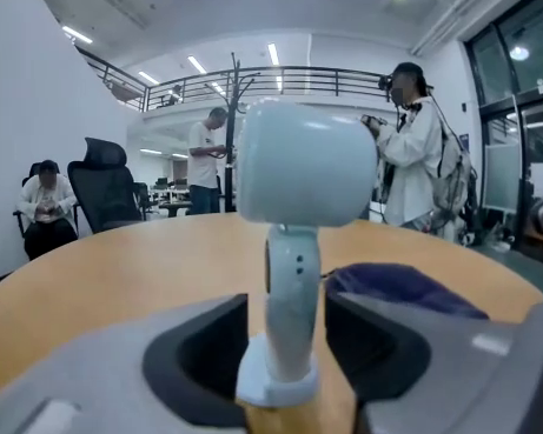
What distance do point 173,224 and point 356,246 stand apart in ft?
1.778

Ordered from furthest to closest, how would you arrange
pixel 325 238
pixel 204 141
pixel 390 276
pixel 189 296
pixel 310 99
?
pixel 310 99, pixel 204 141, pixel 325 238, pixel 189 296, pixel 390 276

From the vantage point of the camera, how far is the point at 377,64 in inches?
112.13

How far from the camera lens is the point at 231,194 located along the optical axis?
1.081 metres

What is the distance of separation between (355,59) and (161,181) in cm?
693.0

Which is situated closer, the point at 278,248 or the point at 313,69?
the point at 278,248

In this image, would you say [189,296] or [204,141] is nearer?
[189,296]

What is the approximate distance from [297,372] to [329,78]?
173.69 inches

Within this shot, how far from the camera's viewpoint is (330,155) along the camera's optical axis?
0.213 ft

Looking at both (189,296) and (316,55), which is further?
(316,55)

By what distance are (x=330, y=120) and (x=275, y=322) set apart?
10.1cm

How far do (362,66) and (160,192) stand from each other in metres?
7.045

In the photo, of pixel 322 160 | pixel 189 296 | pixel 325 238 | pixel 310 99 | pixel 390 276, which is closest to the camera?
pixel 322 160

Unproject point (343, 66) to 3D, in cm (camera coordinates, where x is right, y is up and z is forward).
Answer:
(158.6, 338.4, 301.3)

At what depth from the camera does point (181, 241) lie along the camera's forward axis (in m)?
0.391

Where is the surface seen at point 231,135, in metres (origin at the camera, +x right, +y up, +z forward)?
(-0.254, 0.506, 1.029)

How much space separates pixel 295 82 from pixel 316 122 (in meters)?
4.251

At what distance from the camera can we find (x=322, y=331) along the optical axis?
0.145 meters

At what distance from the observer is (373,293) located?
14.9 cm

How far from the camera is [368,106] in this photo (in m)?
2.776

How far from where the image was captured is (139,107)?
3.341 meters

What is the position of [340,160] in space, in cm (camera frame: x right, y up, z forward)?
(2.8, 2.3, 6.5)

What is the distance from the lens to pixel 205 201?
175.5 centimetres
